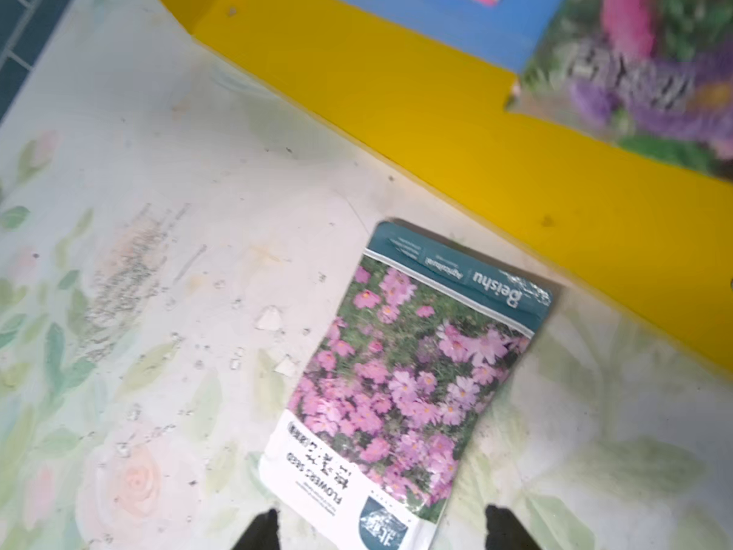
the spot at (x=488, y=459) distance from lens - 210 millimeters
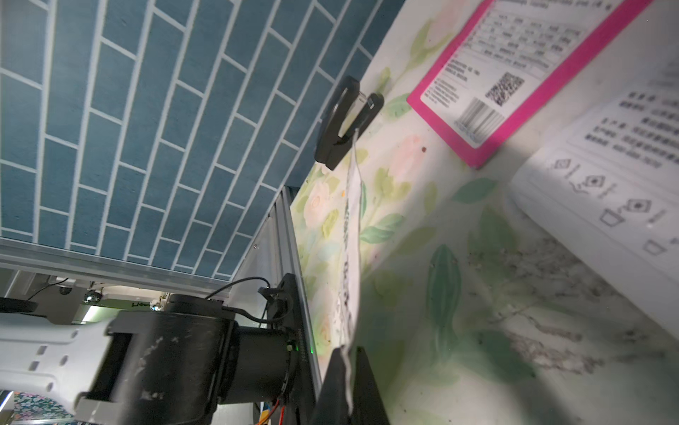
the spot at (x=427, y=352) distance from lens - 145 millimeters
